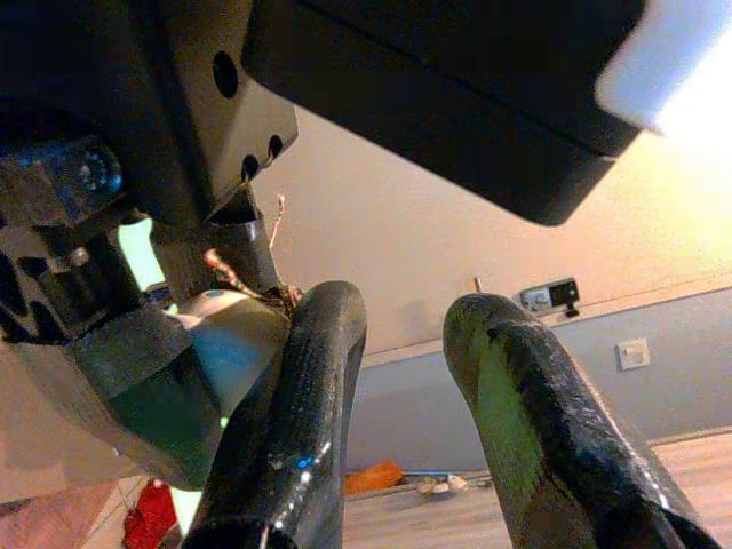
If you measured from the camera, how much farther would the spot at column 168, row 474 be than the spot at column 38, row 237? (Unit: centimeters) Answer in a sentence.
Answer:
Depth-wise, the spot at column 168, row 474 exceeds the spot at column 38, row 237 by 3 cm.
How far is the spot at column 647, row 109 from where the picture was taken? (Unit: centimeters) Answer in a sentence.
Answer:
The camera is separated from the spot at column 647, row 109 by 4 cm.
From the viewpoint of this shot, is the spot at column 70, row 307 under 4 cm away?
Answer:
no
